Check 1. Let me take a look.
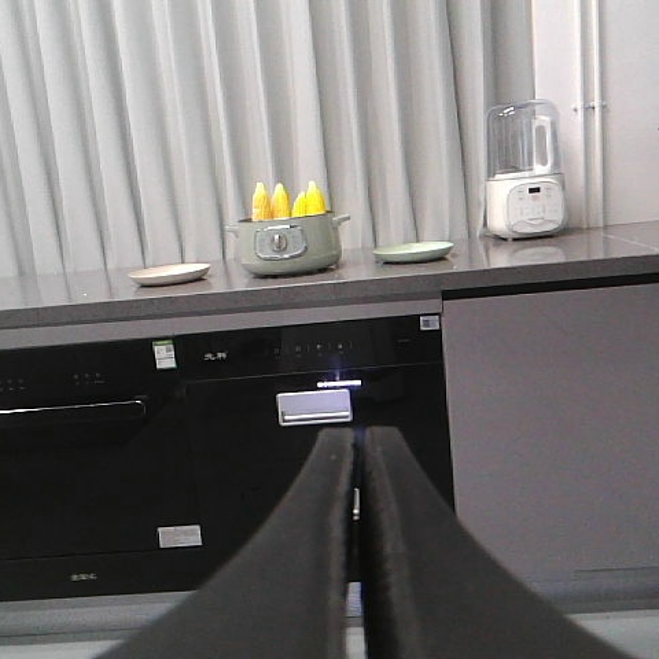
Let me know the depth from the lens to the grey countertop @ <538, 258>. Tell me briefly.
1.48 m or so.
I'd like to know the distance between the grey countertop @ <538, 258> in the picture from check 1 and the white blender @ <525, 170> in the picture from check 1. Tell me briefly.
About 0.45 m apart.
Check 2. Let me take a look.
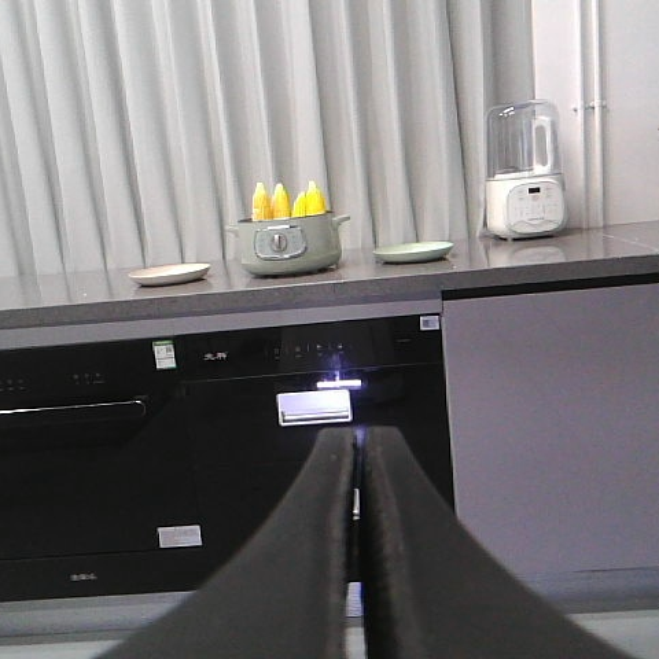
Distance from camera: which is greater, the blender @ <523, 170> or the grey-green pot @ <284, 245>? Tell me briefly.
Probably the blender.
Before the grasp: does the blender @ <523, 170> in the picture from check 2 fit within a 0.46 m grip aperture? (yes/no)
yes
